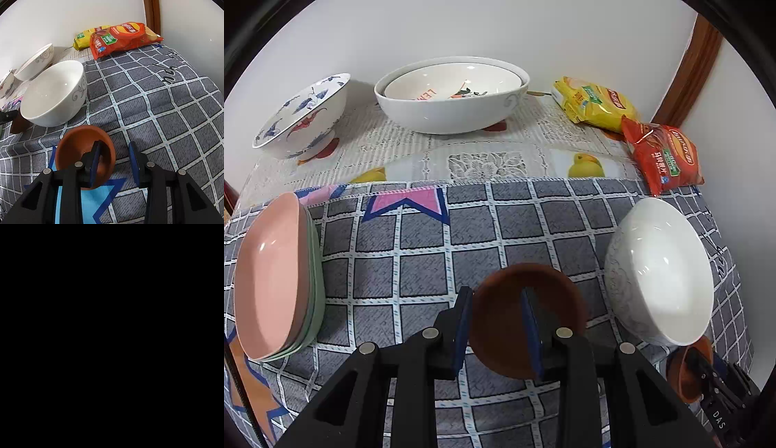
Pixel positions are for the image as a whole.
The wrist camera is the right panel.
distance from the white bowl at pixel (662, 276) to the yellow snack bag at pixel (597, 103)? Tell me briefly. Answer: Roughly 257 mm.
distance from point (323, 301) to point (502, 242)? Tell me briefly. Answer: Roughly 156 mm.
distance from point (588, 262) to point (650, 216)? Tell me briefly. Answer: Roughly 71 mm.
